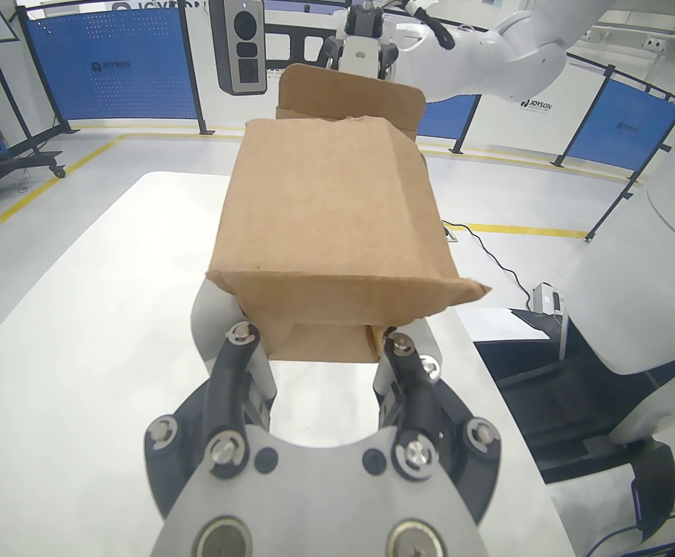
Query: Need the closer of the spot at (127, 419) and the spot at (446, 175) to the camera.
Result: spot at (127, 419)
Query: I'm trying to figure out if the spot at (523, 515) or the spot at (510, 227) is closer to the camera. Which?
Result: spot at (523, 515)
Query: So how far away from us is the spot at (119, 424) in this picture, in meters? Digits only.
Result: 0.22
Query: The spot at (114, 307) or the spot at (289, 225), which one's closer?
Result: spot at (289, 225)
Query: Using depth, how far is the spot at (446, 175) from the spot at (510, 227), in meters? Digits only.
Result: 0.89
